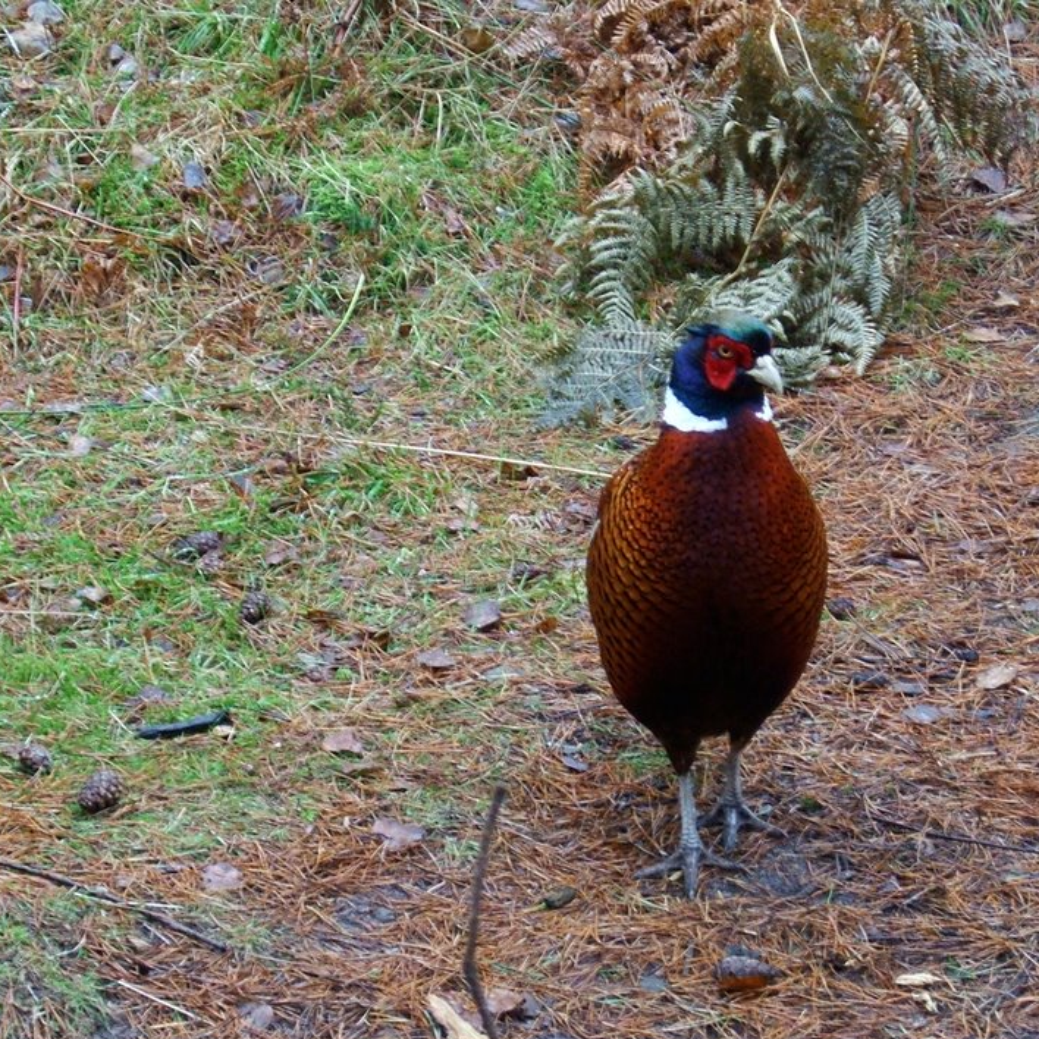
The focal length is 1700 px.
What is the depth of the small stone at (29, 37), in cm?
755.5
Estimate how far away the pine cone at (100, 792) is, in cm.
432.4
